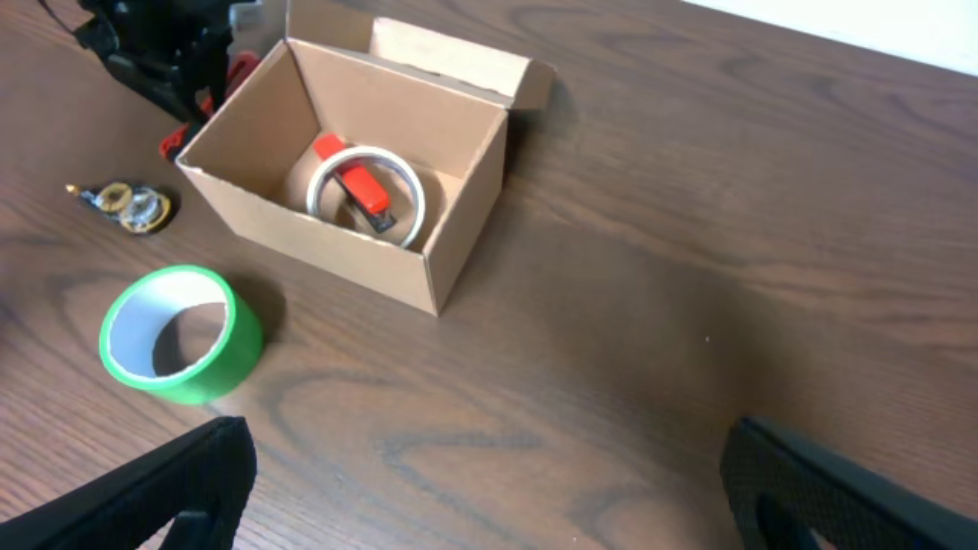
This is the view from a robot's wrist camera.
Compute the x-y correction (tool frame, no approach) needed to point the gripper at the box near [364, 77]. Answer in m.
left by 0.098, then up by 0.050
Sideways adjustment for the green roll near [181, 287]? Answer in m.
left by 0.228
